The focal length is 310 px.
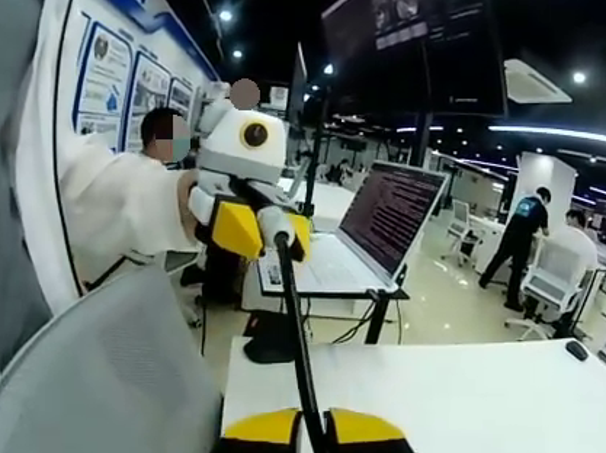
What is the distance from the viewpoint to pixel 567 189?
4251 millimetres

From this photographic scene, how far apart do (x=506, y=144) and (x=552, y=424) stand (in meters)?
5.72

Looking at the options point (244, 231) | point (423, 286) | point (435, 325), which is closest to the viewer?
point (244, 231)

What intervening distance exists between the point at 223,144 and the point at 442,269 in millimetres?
4031

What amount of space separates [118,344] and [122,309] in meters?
0.04

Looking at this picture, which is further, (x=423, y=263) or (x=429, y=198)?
(x=423, y=263)

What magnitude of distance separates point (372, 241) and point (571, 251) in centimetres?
229.7

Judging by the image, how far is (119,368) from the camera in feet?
0.82

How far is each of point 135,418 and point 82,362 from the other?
0.09 m

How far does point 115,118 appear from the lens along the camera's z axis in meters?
1.89

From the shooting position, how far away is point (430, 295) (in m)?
2.86

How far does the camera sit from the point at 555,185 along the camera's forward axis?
4318 millimetres

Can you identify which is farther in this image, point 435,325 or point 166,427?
point 435,325

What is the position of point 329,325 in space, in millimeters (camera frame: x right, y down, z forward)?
(174, 664, 1973)

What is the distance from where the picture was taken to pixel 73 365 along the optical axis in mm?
193

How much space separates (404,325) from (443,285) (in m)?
1.29

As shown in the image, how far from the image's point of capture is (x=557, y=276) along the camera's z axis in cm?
192.9

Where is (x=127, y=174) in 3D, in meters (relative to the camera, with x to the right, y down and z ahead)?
(-0.200, -0.066, 0.308)

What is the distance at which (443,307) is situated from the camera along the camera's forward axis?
2620 mm

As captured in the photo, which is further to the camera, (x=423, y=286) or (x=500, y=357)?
(x=423, y=286)

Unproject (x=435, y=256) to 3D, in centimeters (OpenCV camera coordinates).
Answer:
(198.1, 40.4, 429.6)

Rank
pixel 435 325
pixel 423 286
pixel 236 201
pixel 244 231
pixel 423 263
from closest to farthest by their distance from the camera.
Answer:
pixel 244 231, pixel 236 201, pixel 435 325, pixel 423 286, pixel 423 263

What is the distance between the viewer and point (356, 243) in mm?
747
